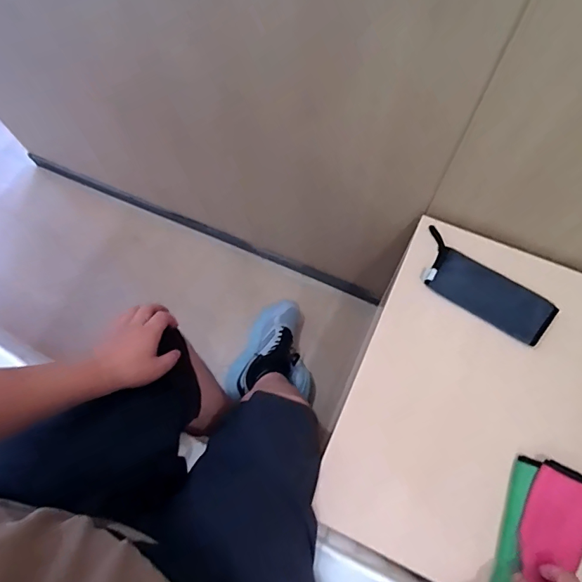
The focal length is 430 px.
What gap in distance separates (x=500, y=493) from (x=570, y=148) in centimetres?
43.7

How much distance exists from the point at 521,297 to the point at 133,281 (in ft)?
3.142

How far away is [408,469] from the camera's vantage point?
1.961 feet

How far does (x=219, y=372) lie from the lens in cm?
111.2

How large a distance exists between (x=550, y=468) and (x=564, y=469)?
0.018 metres

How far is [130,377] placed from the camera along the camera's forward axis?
563 mm

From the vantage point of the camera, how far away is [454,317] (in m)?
0.659

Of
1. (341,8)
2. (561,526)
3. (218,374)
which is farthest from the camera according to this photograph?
(218,374)

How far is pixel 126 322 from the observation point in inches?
24.04

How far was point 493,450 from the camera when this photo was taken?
0.590 meters

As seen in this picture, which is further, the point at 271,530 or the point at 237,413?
the point at 237,413

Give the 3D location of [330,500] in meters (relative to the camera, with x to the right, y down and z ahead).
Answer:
(0.053, 0.286, 0.587)

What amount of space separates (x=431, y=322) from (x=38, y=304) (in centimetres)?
104.1

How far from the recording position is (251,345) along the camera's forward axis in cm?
108.4

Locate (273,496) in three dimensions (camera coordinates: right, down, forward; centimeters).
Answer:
(-2.3, 27.8, 58.3)

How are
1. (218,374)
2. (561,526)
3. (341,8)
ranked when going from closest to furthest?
(341,8) < (561,526) < (218,374)

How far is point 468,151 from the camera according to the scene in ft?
1.931

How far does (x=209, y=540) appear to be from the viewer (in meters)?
0.560

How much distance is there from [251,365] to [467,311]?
0.538m

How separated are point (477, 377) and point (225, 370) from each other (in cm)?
65.2

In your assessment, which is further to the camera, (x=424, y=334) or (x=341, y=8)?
(x=424, y=334)

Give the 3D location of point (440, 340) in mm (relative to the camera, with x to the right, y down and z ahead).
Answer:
(226, 75, 651)

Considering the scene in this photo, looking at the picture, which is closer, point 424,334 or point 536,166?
point 536,166
